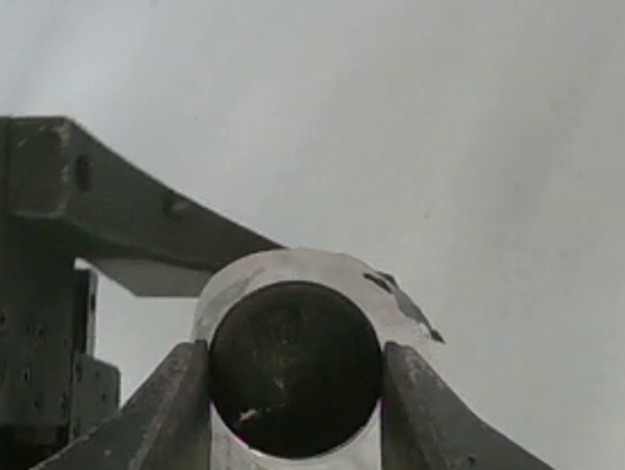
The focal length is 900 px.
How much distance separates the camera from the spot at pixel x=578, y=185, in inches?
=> I'd say 15.2in.
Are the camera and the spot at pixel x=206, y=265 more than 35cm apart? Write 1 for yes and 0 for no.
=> 0
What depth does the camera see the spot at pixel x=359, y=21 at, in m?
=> Close to 0.474m.
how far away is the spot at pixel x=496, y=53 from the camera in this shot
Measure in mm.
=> Its depth is about 431mm.
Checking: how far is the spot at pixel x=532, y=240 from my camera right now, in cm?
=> It's 38.6cm away.
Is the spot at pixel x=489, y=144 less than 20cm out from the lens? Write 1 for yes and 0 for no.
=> 0
